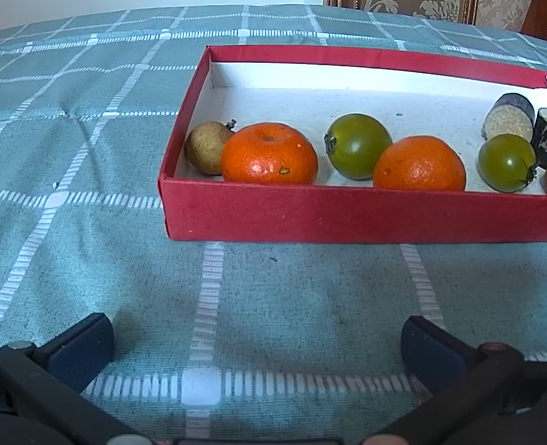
1. Checking: how far is pixel (46, 6) from my camera right now?
28.0 inches
2. between pixel (118, 279) and pixel (440, 360) which is further from camera
pixel (118, 279)
3. Tell me which of pixel (20, 243) and pixel (295, 320) sits nearer to the lens.
pixel (295, 320)
4. Taking 10 inches as the threshold, is pixel (288, 281) beyond it from the camera?
no
5. Please compute the straight-line distance between pixel (46, 6) and pixel (440, 360).
35.8 inches
6. At what distance from the camera does pixel (305, 435) appear?
4.9 inches
7. How far would I have to move to get from pixel (295, 320) to pixel (118, 279) in a straight line?
2.9 inches
